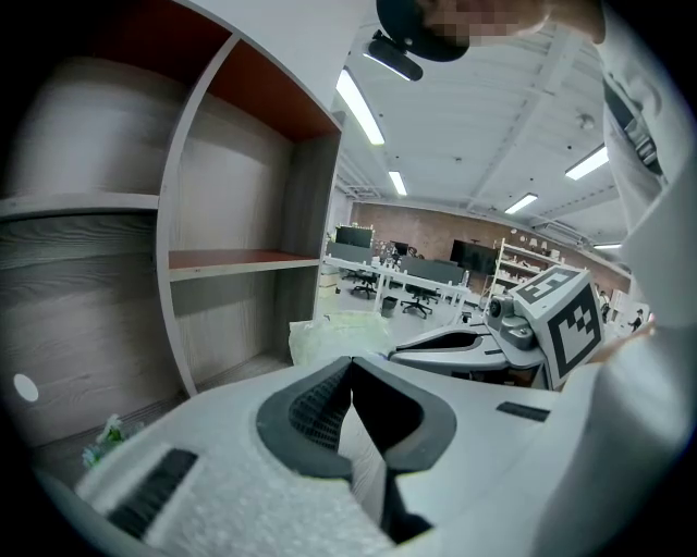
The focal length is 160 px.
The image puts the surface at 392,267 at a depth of 7.8 ft.
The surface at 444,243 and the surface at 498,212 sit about 5.8 ft from each other.
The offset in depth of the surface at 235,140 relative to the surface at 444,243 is -12.6 ft.
